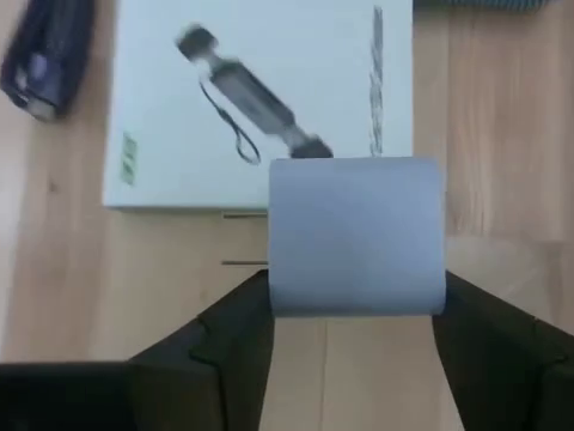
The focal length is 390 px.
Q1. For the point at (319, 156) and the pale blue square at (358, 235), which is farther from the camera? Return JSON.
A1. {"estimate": "point at (319, 156)"}

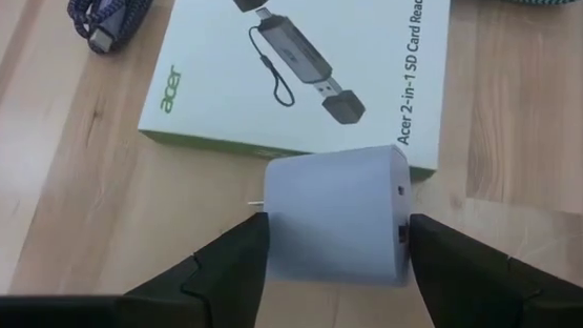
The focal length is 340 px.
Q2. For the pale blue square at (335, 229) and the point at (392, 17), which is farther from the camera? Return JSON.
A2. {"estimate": "point at (392, 17)"}

